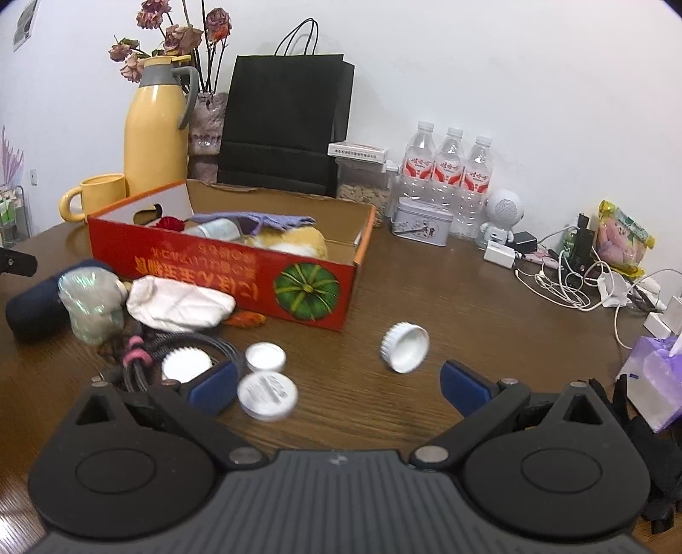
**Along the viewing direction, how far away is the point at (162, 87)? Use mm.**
445mm

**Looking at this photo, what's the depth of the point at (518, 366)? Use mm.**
282mm

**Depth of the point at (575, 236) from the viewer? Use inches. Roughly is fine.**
22in

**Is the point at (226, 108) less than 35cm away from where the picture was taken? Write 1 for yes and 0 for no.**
0

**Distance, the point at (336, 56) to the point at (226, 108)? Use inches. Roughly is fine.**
10in

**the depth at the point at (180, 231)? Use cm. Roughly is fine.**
40cm

